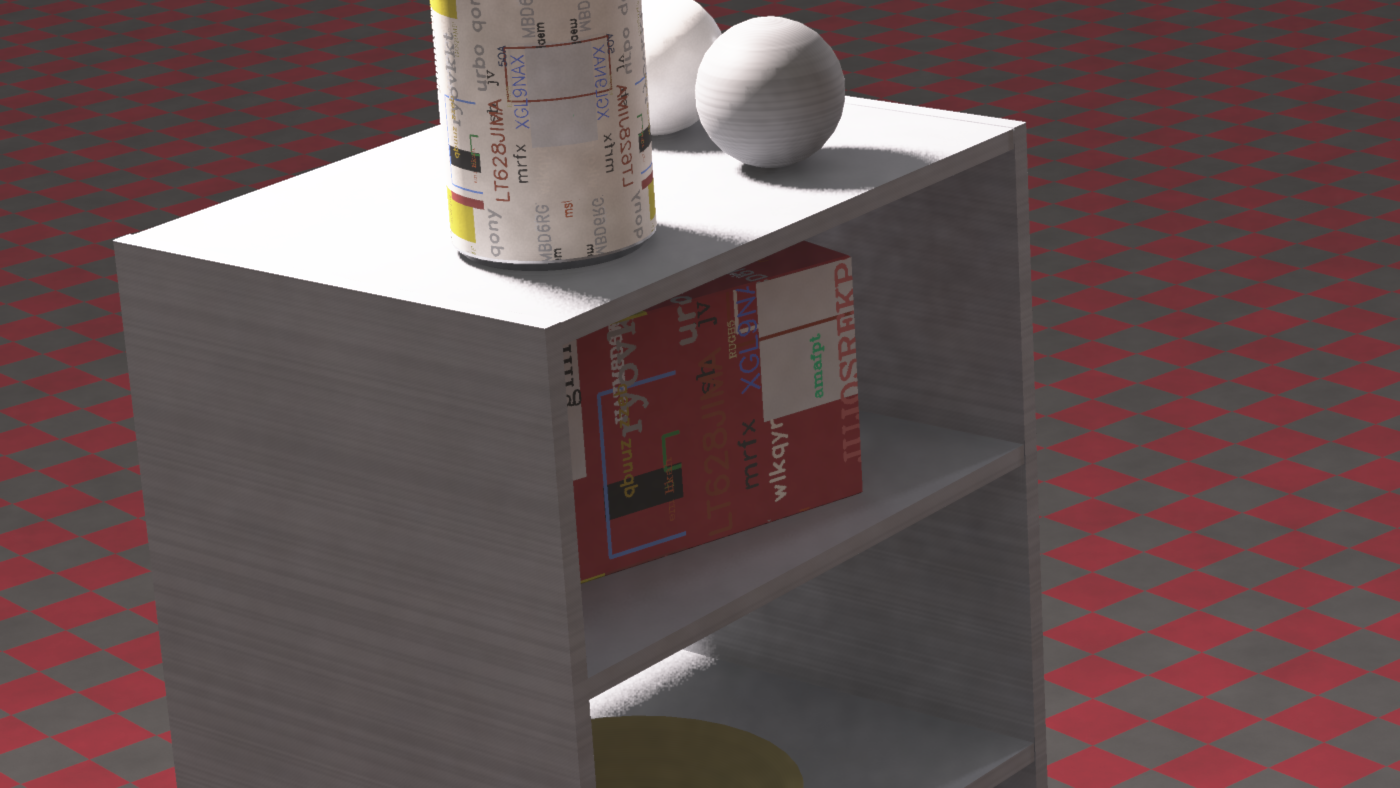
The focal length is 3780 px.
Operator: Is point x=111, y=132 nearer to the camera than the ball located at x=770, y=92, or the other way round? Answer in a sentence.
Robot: Between the ball located at x=770, y=92 and point x=111, y=132, the one that comes first in depth is the ball located at x=770, y=92.
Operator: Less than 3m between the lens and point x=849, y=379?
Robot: yes
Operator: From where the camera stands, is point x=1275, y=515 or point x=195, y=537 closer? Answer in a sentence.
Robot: Weighing point x=1275, y=515 against point x=195, y=537 for camera distance, the nearer is point x=195, y=537.
